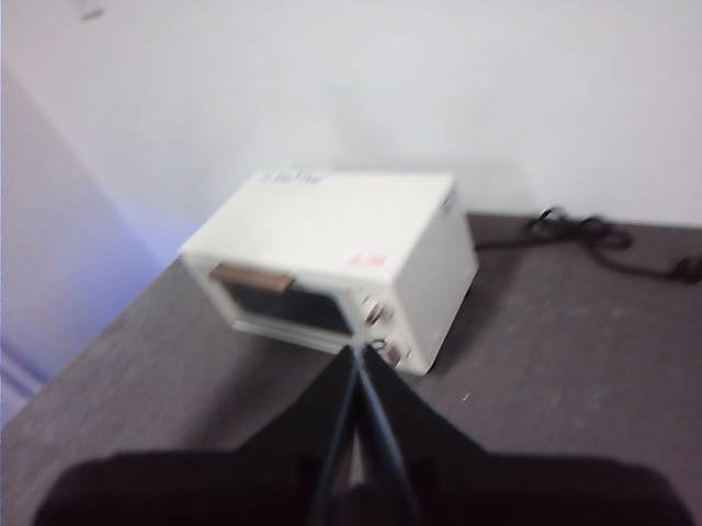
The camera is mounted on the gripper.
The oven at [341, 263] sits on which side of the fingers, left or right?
The oven at [341, 263]? left.
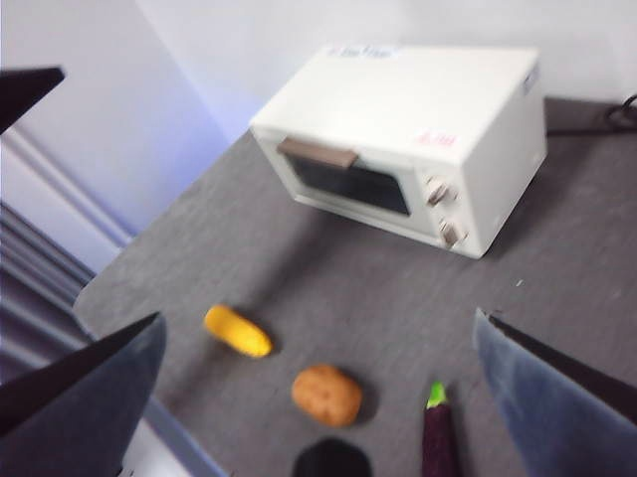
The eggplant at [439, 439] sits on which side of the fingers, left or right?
The eggplant at [439, 439]? right.
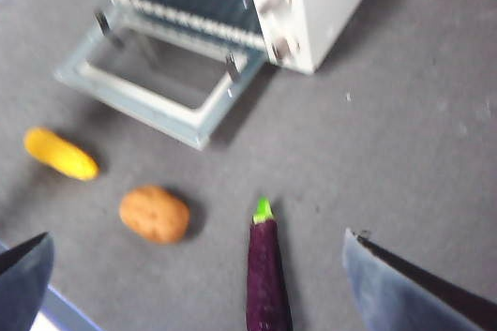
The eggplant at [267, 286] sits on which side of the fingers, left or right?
The eggplant at [267, 286]? right.
